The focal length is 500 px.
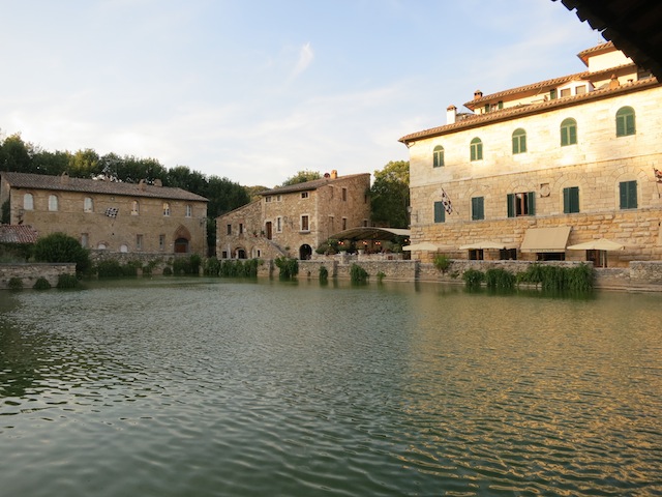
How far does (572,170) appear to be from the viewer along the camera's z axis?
2631 cm

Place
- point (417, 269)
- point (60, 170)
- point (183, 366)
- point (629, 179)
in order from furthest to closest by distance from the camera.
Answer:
point (60, 170) > point (417, 269) > point (629, 179) > point (183, 366)

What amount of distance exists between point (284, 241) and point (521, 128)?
23158mm

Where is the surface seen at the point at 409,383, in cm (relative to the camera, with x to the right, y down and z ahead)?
(111, 192, 707)

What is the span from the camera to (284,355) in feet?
29.7

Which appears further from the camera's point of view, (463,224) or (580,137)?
(463,224)

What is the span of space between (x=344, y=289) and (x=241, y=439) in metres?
19.9

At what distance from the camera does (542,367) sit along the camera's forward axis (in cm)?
789

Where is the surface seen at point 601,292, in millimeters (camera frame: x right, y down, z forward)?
(11235, 1826, 20672)

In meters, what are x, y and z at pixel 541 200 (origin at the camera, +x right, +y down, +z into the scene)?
(11.60, -2.65, 27.44)

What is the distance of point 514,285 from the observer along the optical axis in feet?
78.4

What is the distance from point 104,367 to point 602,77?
3068 centimetres

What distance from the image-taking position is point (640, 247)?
23922 mm

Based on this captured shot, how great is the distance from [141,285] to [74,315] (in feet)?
51.0

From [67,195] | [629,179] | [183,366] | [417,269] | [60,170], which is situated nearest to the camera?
[183,366]

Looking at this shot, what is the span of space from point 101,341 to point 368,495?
8474 mm

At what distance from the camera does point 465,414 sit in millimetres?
5754

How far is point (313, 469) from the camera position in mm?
4391

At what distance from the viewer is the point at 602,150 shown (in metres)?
25.2

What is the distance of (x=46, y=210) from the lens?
43219 mm

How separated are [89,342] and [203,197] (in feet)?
162

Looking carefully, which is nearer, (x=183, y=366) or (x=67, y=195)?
(x=183, y=366)

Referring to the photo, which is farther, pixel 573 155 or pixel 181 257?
pixel 181 257
